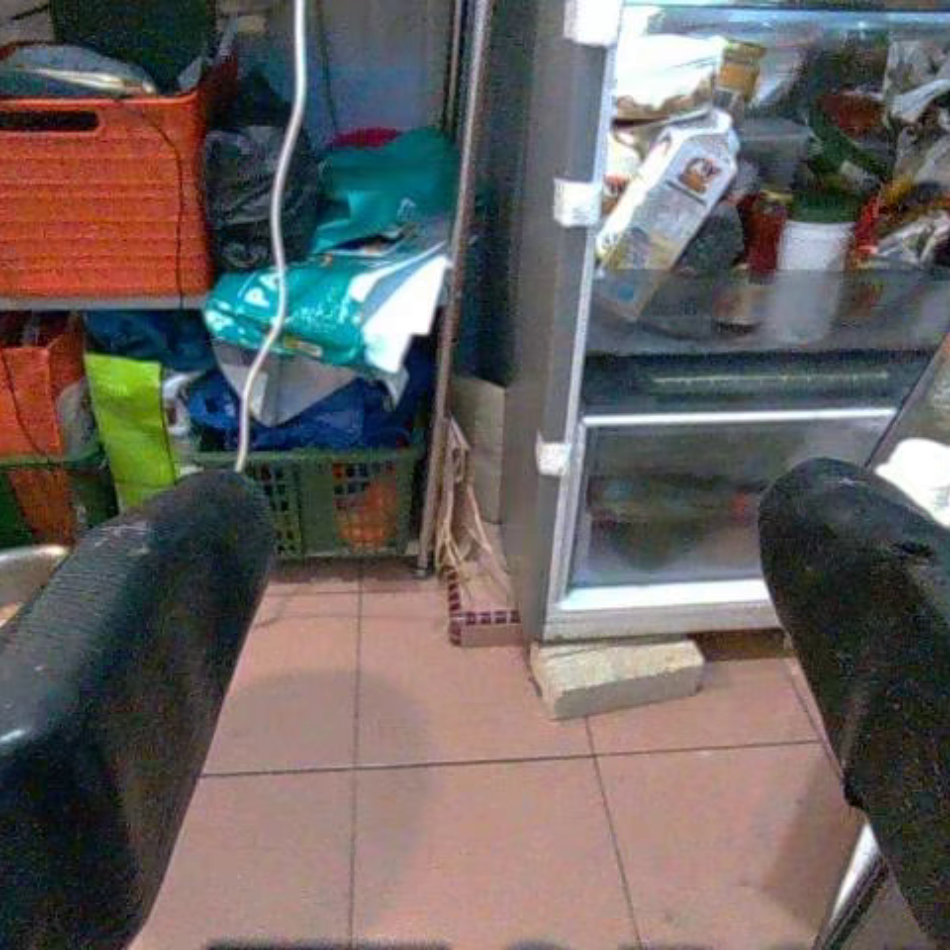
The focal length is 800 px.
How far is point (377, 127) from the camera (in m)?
1.108
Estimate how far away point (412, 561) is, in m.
1.149
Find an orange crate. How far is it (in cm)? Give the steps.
Location: (74, 196)
Endpoints: (63, 99), (73, 296)
Size in pixels = √((73 - 63)² + (296 - 99)²) = 197 px
True size ≈ 19.5 cm
Depth = focal length · true size / size in pixels = 800 · 19.5 / 197 = 79.2 cm
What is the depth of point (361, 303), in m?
0.796
